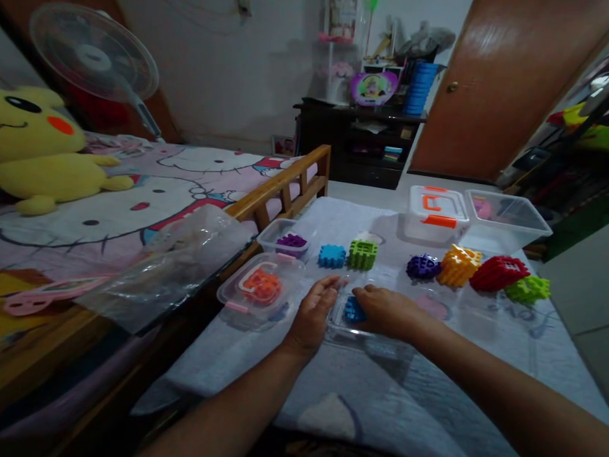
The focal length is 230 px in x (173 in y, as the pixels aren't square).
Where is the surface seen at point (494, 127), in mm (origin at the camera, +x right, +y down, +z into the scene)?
(1572, -1117, 1669)

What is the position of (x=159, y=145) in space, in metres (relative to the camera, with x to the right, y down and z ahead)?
(-0.738, -0.572, 1.335)

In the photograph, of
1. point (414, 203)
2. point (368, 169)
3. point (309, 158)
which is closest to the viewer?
point (414, 203)

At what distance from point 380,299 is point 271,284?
18.4 centimetres

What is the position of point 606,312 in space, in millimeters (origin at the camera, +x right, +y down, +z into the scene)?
(1086, 404, 645)

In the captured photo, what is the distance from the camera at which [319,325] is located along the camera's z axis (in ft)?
1.031

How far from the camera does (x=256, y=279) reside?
40.7 cm

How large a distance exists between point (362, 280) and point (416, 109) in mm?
1780

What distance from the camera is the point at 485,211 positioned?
1.102 meters

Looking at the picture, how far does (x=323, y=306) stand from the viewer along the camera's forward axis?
31.7cm

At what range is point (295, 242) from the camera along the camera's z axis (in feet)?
1.574

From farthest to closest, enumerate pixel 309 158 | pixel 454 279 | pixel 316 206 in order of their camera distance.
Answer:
pixel 309 158 → pixel 316 206 → pixel 454 279

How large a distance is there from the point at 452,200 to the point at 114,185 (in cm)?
113.4

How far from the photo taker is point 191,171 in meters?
1.085

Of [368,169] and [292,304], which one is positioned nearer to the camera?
[292,304]

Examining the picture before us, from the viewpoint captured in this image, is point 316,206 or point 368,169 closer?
point 316,206

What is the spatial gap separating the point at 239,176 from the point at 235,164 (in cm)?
16.5

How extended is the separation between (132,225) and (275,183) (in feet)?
1.502

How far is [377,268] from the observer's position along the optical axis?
1.586 feet

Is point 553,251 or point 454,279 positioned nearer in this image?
point 454,279

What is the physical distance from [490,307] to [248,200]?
60.6cm

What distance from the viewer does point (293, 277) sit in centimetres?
48.0

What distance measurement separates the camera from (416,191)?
1.892ft
